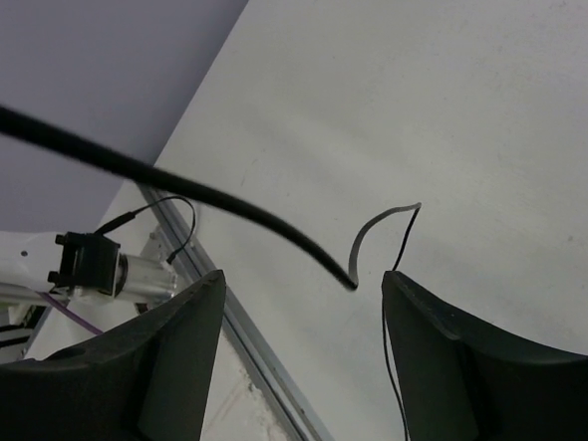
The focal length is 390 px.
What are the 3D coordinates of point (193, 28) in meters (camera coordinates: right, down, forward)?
(-0.180, -0.346, 0.703)

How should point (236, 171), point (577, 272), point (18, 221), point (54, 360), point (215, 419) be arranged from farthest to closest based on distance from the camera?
point (18, 221)
point (236, 171)
point (215, 419)
point (577, 272)
point (54, 360)

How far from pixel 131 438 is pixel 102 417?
13mm

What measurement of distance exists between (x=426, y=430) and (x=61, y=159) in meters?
0.773

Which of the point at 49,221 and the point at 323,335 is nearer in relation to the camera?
the point at 323,335

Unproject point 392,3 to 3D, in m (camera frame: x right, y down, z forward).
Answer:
(0.118, -0.260, 0.460)

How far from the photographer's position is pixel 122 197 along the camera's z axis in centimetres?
77.8

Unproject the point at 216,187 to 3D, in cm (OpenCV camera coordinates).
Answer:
(-11.7, -5.0, 60.2)

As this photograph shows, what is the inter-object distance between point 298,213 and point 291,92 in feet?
0.599

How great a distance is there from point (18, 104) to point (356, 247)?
1.938 feet

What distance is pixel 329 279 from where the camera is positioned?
16.35 inches

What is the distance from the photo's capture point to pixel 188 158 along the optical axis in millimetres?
672

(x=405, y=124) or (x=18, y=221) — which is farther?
(x=18, y=221)

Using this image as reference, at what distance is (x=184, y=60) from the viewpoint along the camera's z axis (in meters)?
0.726

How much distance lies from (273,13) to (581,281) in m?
0.567

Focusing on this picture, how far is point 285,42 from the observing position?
581mm

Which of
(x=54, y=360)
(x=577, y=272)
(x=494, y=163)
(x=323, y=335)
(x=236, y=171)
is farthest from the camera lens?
(x=236, y=171)

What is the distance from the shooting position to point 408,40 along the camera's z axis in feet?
1.408

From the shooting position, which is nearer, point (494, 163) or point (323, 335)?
point (494, 163)

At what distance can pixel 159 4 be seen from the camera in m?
0.657

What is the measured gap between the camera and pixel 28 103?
0.635 metres

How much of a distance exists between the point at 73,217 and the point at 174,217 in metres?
0.269

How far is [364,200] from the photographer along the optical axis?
0.412m
